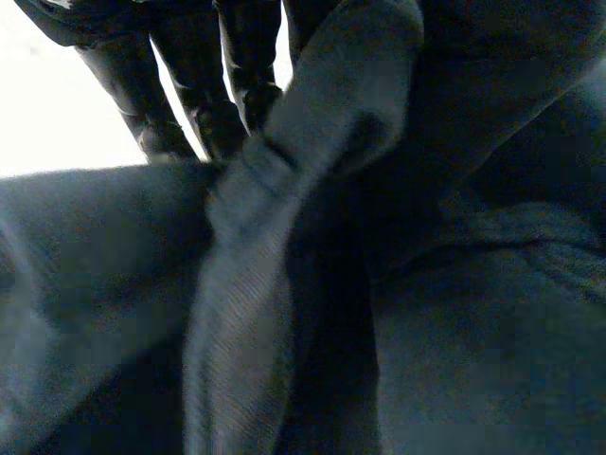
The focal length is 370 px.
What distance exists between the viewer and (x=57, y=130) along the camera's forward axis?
0.466 meters

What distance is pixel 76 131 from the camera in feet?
1.538

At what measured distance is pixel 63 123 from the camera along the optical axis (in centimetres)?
46.3

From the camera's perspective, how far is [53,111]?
0.463 meters
